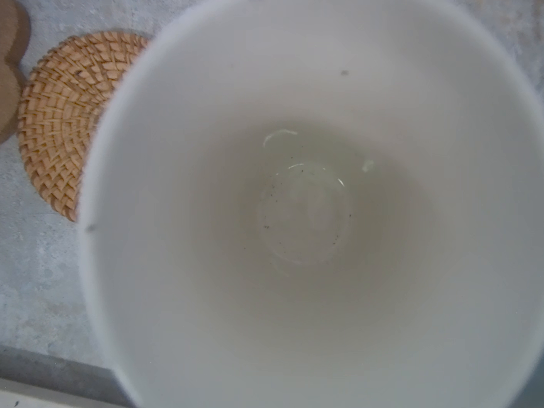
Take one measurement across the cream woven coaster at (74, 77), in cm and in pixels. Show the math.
Actual size: about 9.1 cm
Opposite edges: (35, 188), (98, 32)
Size in pixels = sqrt((98 - 35)^2 + (188 - 32)^2) = 168 px
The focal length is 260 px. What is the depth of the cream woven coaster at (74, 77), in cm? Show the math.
Distance from the camera = focal length * actual size / size in pixels = 260 * 9.1 / 168 = 14.1 cm
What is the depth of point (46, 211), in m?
0.157
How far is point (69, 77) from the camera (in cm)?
14.9
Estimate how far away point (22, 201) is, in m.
0.156
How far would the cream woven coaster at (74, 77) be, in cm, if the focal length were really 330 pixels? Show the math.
Distance from the camera = focal length * actual size / size in pixels = 330 * 9.1 / 168 = 17.9 cm
